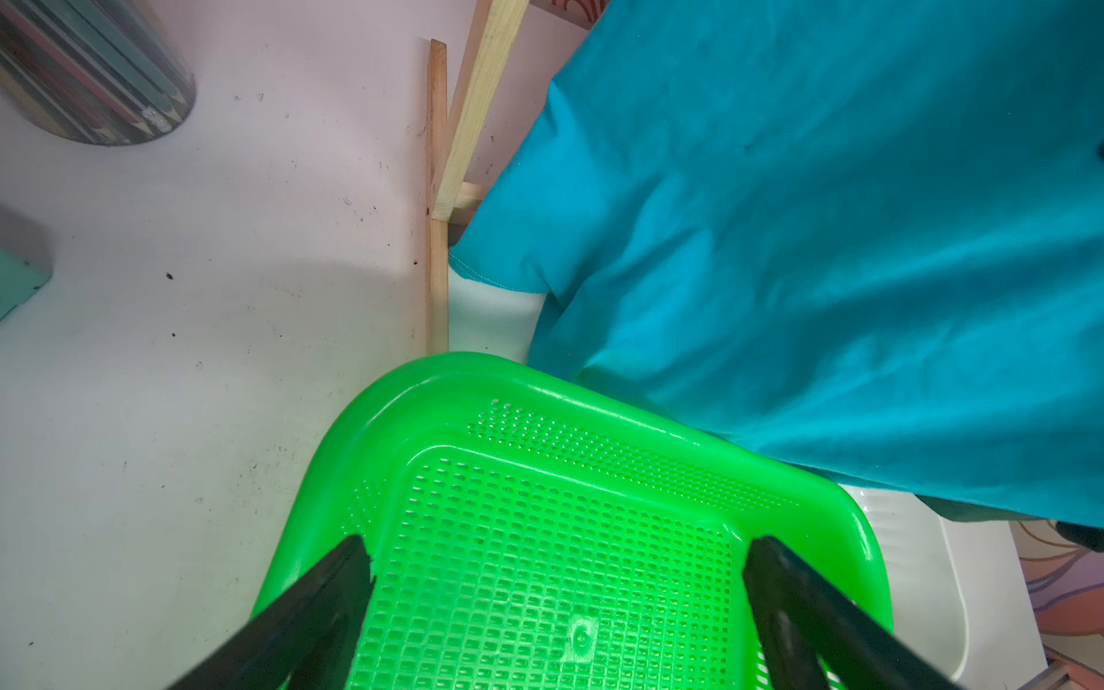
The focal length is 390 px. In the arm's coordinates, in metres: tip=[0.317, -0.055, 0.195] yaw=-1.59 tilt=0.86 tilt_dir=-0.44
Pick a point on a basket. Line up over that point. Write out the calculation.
Basket: pixel (453, 371)
Where the gripper would land: (436, 501)
Offset right in the picture ≈ -0.012 m (measured in the arm's xy plane; from this camera angle, the point appears right of the landing spot)
Offset up in the picture ≈ 0.061 m
Picture right, in the arm's axes = (cos(yaw), sin(yaw)) = (cos(-1.59), sin(-1.59)) = (-0.019, -1.000)
Picture up, in the arm's axes = (-sin(yaw), cos(yaw)) = (1.000, -0.019)
Move = offset right * picture right + offset up * picture up = -0.012 * (-0.019, -1.000) + 0.061 * (1.000, -0.019) = (0.061, 0.011) m
Target = tip + move = (0.317, -0.055) + (0.061, 0.011) = (0.378, -0.044) m
Length of the move = sqrt(0.061^2 + 0.011^2) = 0.062 m
Already lined up (within 0.02 m)? 0.062 >= 0.02, so no
